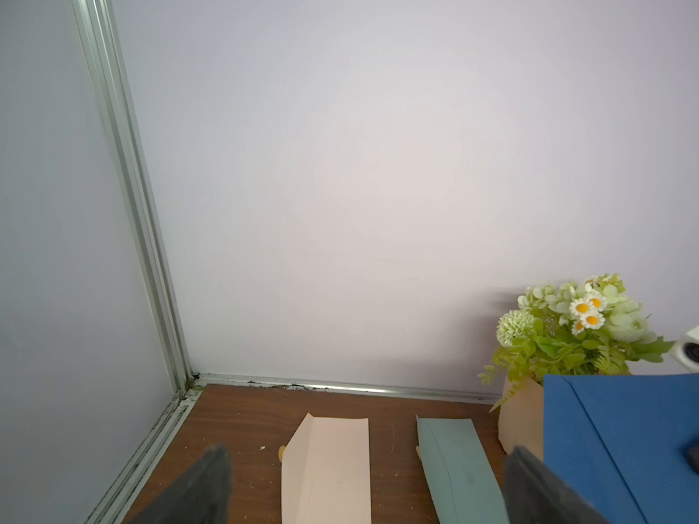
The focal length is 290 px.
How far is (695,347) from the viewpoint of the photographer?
0.806ft

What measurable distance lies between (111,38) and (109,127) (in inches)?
4.27

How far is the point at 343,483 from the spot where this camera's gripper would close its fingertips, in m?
0.463

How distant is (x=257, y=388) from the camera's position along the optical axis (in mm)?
627

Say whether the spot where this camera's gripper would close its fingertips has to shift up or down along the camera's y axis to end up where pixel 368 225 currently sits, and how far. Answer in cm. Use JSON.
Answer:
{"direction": "up", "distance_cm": 11.3}

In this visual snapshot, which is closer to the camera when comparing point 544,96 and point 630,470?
point 630,470

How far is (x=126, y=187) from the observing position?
0.491 m

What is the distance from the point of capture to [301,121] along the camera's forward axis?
47.1 cm

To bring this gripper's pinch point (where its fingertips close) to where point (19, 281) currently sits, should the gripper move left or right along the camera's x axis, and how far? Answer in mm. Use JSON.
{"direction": "left", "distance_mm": 374}

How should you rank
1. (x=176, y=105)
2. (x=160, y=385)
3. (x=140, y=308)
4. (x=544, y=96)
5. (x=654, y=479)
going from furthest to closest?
(x=160, y=385) > (x=140, y=308) > (x=176, y=105) > (x=544, y=96) > (x=654, y=479)

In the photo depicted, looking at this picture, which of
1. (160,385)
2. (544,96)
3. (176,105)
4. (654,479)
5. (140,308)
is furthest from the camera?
(160,385)

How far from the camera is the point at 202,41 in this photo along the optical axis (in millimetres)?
444

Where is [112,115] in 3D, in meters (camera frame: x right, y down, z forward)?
(-0.339, -0.195, 0.457)

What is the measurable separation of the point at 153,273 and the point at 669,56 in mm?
860

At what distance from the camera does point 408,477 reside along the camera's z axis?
471 millimetres

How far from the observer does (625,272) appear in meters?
0.517

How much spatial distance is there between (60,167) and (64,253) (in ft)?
0.326

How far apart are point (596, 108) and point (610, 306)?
280 millimetres

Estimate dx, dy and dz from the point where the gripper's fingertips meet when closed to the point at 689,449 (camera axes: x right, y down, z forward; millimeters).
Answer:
(229, 63, 89)

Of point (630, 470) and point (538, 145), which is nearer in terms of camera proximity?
point (630, 470)

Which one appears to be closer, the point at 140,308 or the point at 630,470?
the point at 630,470

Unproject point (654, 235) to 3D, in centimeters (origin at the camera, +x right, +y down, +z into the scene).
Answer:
(53.6, -4.5, 49.2)

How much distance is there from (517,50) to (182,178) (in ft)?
1.775

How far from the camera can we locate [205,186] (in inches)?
20.32

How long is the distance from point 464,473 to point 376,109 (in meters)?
0.579

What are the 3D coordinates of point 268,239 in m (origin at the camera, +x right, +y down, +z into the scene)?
(-0.144, -0.034, 0.543)

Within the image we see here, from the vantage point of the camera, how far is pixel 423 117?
456mm
